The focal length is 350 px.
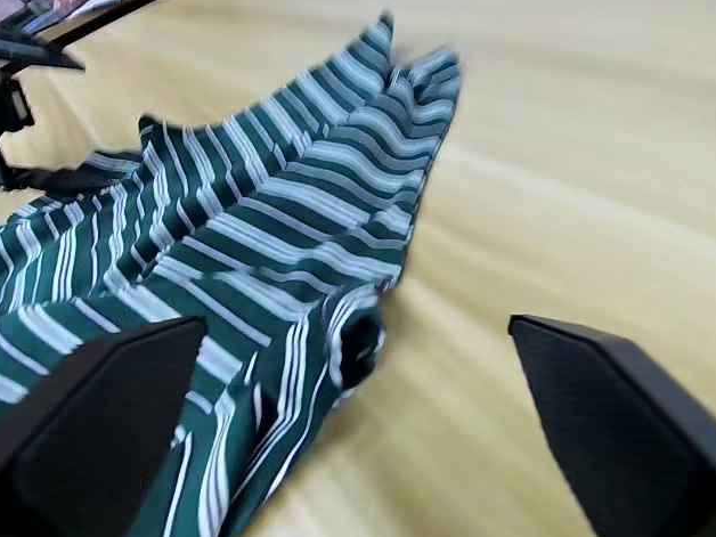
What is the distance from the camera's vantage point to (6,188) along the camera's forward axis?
260mm

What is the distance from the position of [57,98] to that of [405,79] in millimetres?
533

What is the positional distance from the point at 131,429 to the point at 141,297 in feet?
0.402

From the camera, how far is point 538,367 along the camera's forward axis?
82 mm

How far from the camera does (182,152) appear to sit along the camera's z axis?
0.919 feet

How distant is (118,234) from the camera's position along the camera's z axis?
240 millimetres

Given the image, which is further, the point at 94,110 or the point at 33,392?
the point at 94,110

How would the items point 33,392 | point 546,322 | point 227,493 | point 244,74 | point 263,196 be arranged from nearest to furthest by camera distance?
point 33,392 → point 546,322 → point 227,493 → point 263,196 → point 244,74

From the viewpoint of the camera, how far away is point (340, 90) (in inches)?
10.91

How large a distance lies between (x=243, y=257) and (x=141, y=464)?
133 mm

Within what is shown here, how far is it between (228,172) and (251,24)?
344 mm

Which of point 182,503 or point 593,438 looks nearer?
point 593,438

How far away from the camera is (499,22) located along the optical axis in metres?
0.287

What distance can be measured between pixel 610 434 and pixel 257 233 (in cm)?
17.9

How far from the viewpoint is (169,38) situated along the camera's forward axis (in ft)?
1.787

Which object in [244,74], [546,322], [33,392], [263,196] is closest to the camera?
[33,392]

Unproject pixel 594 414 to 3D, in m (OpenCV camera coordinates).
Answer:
(0.044, 0.027, 0.062)

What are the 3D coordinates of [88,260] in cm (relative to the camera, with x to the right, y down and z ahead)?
(-17.8, -0.5, 23.0)

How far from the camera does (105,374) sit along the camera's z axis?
6.0cm

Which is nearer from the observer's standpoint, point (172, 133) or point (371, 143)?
point (371, 143)

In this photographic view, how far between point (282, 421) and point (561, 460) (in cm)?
9.3

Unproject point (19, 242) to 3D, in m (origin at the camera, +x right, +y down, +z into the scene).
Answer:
(-0.250, -0.019, 0.256)

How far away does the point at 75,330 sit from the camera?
16.7 centimetres
